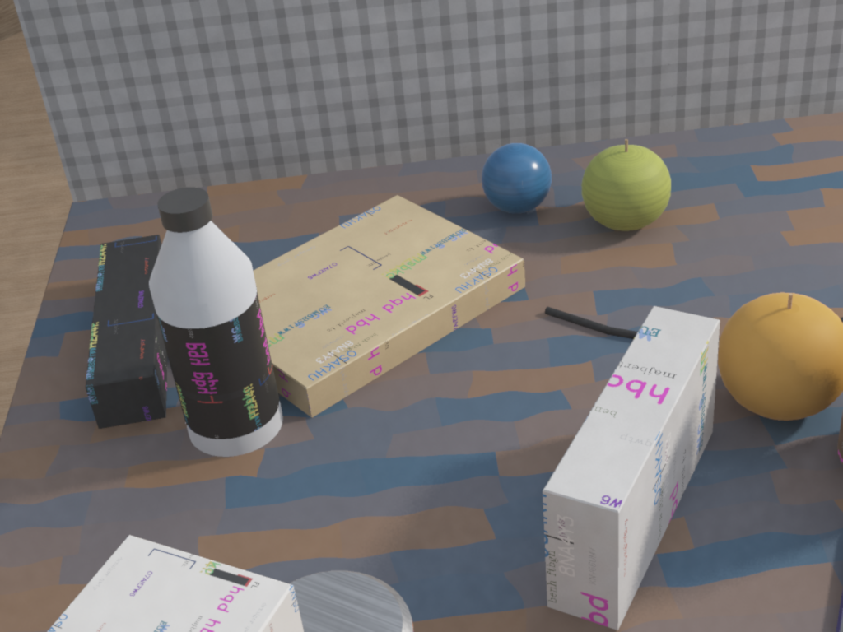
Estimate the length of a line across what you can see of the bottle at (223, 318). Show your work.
Actual size: about 6.1 cm
Endpoints: (162, 333), (260, 309)
Size in pixels = sqrt((260 - 162)^2 + (333 - 309)^2) = 101 px
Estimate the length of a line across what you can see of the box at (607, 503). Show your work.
Actual size: about 19.1 cm
Endpoints: (557, 609), (697, 315)
Size in pixels = sqrt((697 - 557)^2 + (609 - 315)^2) = 326 px
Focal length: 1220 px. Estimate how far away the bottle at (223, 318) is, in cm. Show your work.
Distance from the camera = focal length * actual size / size in pixels = 1220 * 6.1 / 101 = 73.7 cm
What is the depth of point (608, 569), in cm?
62.6
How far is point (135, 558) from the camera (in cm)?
44.5
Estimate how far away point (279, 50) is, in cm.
106.1
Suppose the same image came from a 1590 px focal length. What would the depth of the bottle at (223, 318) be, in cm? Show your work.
Distance from the camera = focal length * actual size / size in pixels = 1590 * 6.1 / 101 = 96.0 cm
